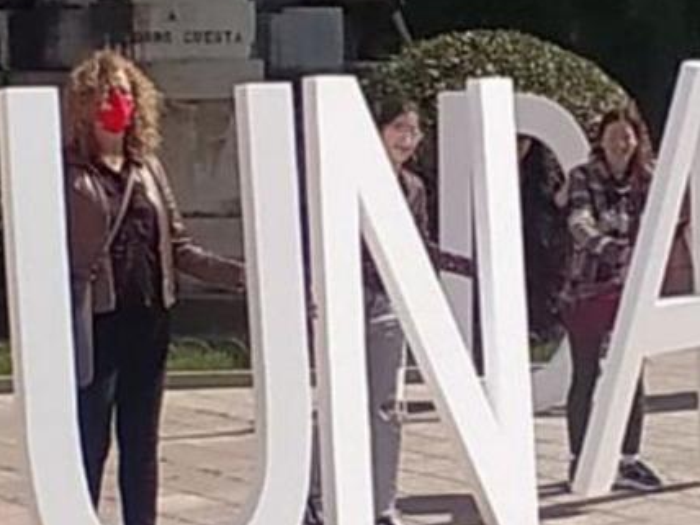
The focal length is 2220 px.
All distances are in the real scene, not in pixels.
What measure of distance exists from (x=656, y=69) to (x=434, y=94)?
27.5ft

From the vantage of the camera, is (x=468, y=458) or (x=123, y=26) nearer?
(x=468, y=458)

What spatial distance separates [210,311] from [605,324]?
5.44 meters

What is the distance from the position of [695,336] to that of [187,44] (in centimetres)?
694

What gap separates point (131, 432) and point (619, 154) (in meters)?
3.17

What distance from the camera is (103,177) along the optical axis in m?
7.45

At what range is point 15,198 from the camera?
6.74 metres

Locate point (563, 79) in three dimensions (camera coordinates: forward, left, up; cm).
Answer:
(1472, -138, 120)

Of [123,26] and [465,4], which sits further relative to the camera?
[465,4]

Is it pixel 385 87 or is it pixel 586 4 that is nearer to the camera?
pixel 385 87

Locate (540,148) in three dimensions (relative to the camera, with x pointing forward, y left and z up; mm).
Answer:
(12200, -1024, 621)

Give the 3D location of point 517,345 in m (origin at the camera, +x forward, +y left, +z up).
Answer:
(8.61, -0.63, -0.32)

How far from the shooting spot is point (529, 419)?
869 cm

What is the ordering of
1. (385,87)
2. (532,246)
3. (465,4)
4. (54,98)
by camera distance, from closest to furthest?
(54,98)
(532,246)
(385,87)
(465,4)

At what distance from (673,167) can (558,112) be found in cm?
125

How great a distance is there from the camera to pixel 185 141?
15.4 metres

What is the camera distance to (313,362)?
29.0 ft

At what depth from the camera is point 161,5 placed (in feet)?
52.4

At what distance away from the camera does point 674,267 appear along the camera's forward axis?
52.5 feet

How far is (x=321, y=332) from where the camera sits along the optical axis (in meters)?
7.72

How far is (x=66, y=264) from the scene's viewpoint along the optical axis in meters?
6.89

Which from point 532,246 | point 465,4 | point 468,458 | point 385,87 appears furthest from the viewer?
point 465,4

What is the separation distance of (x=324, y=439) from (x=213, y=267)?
728 millimetres
